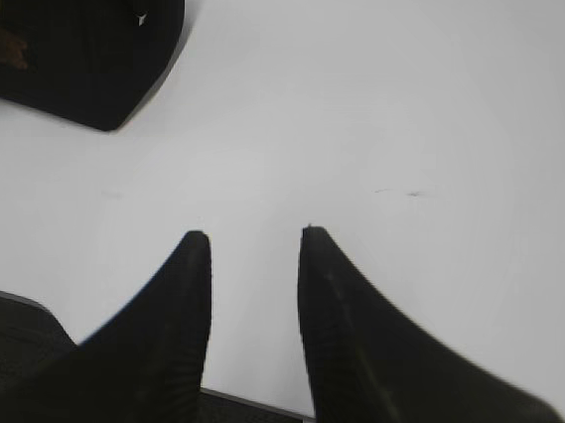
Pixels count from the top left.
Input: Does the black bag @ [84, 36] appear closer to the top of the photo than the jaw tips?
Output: Yes.
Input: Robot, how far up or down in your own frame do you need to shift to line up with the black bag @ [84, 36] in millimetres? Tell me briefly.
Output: About 13 millimeters up.
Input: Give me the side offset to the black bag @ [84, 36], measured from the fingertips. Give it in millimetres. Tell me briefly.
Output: I'd say 119 millimeters left.
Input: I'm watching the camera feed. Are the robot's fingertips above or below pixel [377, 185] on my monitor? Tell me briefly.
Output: In the camera image, the robot's fingertips are below pixel [377, 185].
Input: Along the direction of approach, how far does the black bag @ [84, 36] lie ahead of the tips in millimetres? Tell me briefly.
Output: 264 millimeters.
